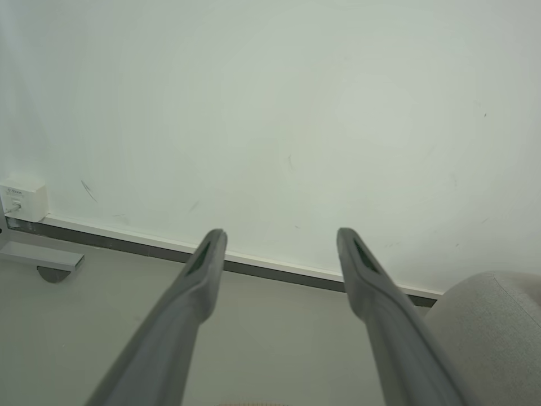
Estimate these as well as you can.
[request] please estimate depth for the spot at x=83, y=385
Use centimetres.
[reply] 46.8 centimetres
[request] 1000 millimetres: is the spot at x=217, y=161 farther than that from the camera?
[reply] No
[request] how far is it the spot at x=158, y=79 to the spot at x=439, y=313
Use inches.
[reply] 31.7 inches
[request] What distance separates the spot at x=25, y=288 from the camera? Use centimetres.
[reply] 59.9 centimetres
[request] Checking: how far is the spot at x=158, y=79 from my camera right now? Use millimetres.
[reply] 583 millimetres
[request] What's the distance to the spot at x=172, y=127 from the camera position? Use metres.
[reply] 0.628 metres
